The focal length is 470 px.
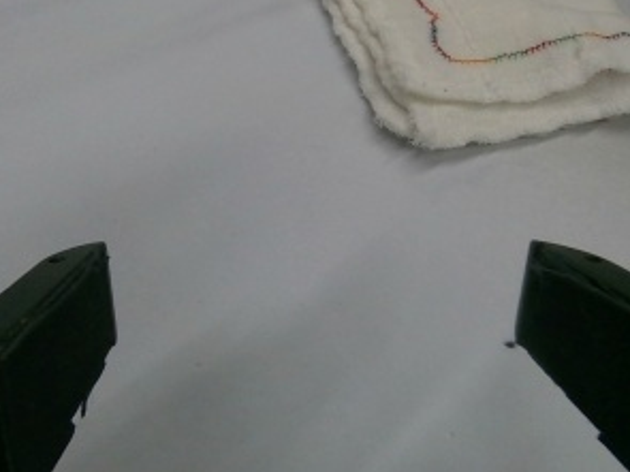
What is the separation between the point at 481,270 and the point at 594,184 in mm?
73

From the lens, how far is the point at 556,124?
0.698 ft

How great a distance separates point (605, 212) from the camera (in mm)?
193

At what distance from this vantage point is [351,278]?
156mm

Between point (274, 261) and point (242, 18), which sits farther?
point (242, 18)

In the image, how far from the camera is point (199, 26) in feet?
0.727

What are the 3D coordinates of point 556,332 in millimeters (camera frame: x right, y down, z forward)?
(41, 17, 84)

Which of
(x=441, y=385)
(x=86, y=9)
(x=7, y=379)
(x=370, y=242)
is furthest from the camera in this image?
(x=86, y=9)

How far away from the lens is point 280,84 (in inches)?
8.11

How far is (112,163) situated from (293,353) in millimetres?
97

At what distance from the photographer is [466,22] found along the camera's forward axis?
22.3 cm

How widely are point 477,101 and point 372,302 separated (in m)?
0.102

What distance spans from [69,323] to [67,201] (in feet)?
0.321

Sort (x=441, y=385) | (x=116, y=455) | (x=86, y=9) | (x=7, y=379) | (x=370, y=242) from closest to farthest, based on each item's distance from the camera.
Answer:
(x=7, y=379) → (x=116, y=455) → (x=441, y=385) → (x=370, y=242) → (x=86, y=9)

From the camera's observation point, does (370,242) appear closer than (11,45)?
Yes

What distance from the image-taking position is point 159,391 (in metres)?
0.124

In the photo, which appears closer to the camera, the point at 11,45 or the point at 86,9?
the point at 11,45

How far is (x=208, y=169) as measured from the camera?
0.172 meters

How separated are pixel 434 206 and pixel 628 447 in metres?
0.114

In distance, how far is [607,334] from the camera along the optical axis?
0.074m

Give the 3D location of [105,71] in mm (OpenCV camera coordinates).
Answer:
(-92, -72, 194)

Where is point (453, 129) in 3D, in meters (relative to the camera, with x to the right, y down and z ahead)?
(0.055, -0.043, 0.193)

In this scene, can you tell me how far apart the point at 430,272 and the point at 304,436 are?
0.070 metres
